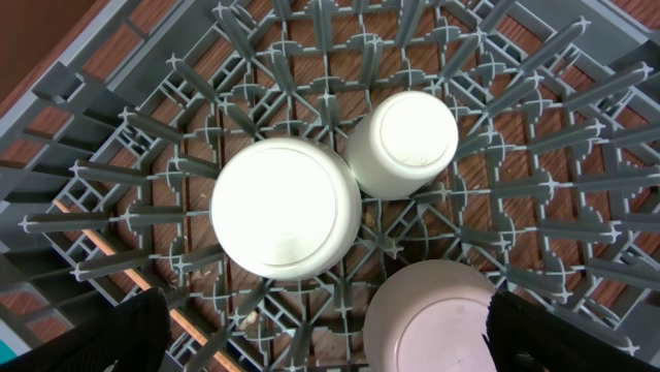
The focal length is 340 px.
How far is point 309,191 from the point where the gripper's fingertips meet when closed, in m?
0.14

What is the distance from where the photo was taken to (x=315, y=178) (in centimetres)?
23.3

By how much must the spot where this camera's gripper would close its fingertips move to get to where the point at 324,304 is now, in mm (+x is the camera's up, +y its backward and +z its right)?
(-76, -213, -2)

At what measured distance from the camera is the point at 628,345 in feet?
0.72

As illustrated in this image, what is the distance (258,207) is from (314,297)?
0.12m

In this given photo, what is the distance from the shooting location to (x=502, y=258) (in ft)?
1.00

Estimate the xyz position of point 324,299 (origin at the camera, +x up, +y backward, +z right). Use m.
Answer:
(-0.107, -0.310, -0.002)

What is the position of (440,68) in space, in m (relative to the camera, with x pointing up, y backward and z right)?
(0.112, -0.324, 0.111)

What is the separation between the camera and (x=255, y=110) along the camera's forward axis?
32.3 cm

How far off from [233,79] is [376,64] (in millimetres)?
143

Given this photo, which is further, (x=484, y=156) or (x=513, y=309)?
(x=484, y=156)

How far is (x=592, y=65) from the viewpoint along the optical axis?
0.31 metres

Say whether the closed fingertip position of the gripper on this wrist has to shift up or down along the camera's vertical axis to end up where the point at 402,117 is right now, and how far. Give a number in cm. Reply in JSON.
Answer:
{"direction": "up", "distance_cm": 7.7}

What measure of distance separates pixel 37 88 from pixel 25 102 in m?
0.01

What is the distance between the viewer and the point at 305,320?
306mm

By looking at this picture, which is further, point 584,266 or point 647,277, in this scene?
point 584,266

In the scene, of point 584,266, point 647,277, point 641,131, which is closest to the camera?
point 647,277

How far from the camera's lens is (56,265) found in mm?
310

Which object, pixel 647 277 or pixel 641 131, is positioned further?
pixel 641 131

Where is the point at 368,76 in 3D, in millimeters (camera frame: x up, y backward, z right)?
(94, -292, 37)

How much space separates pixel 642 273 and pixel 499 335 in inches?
9.93

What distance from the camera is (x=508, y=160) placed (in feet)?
1.04

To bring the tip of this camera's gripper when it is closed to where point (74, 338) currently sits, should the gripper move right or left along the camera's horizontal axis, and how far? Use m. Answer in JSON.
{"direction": "left", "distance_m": 0.049}

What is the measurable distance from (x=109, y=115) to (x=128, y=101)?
0.070 ft

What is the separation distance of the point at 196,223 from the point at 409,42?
272mm

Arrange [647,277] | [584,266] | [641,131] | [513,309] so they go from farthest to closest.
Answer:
[584,266], [641,131], [647,277], [513,309]

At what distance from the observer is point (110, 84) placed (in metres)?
0.28
